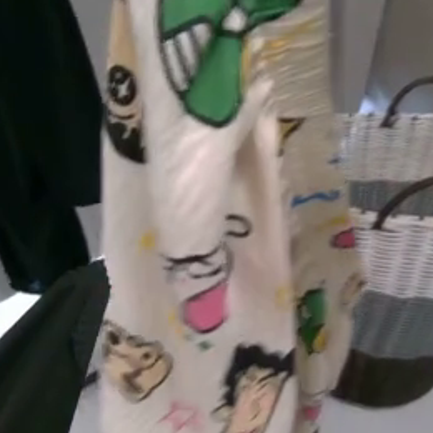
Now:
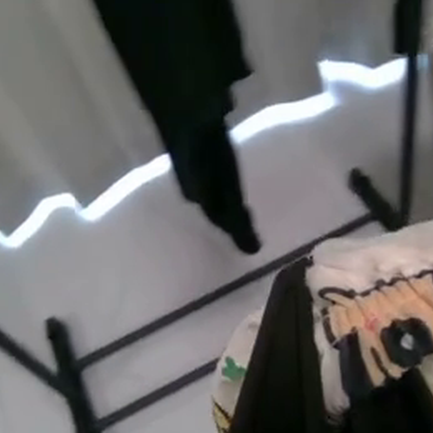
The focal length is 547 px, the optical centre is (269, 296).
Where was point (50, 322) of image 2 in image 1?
out of view
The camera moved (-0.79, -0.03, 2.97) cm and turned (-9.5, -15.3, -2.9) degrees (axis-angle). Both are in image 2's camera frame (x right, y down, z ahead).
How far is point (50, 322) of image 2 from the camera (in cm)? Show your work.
Same point in image 1: out of view, so can't triangulate
Depth by eye ≈ 108.1 cm
